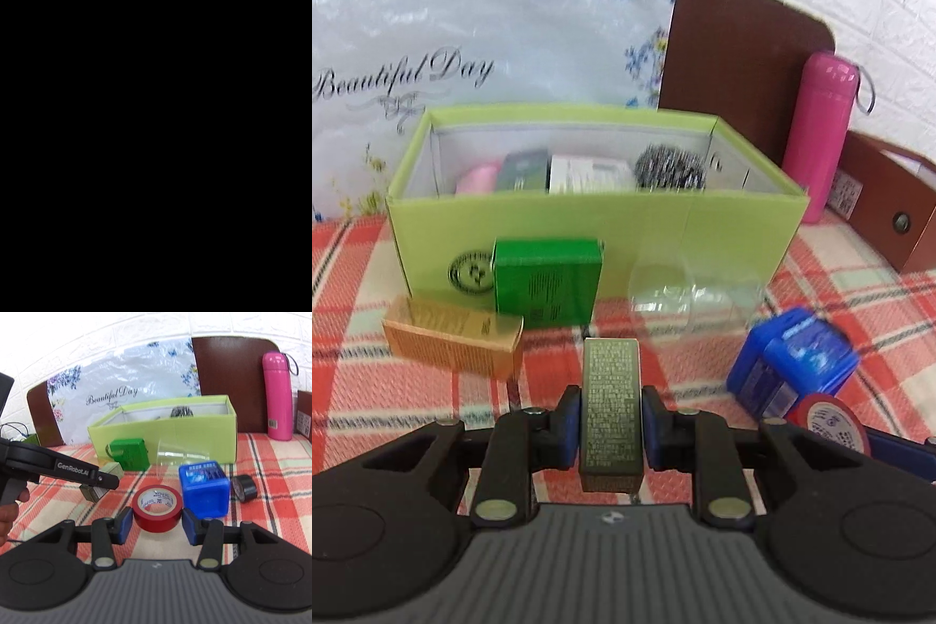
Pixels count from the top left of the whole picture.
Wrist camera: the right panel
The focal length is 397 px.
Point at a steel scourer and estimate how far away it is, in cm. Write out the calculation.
Pixel: (670, 167)
Opposite edges: (633, 167), (704, 167)
Apparent size = 704 - 633 = 71 px
Physical size ≈ 5.0 cm
Depth = focal length × physical size / apparent size = 397 × 5.0 / 71 = 28.0 cm
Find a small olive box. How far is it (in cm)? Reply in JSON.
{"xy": [610, 407], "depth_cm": 13.2}
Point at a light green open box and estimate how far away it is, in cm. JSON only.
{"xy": [598, 232], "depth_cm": 22.9}
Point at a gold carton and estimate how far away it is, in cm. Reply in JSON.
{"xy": [453, 338], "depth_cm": 20.0}
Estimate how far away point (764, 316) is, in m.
0.296
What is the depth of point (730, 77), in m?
0.342
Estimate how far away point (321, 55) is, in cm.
21.7
